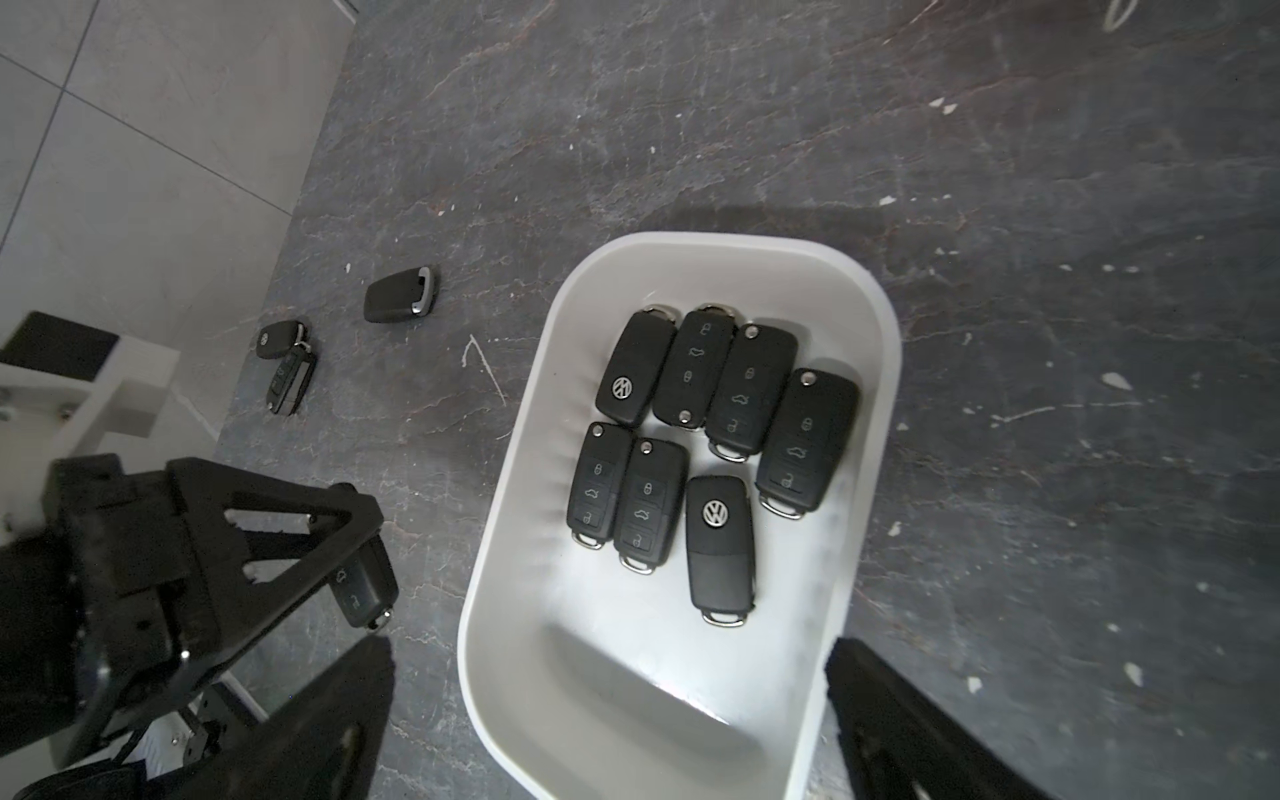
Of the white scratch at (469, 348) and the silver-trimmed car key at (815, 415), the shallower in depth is the silver-trimmed car key.
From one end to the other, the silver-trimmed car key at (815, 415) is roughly 7cm.
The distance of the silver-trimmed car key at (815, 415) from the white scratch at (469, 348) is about 26cm.
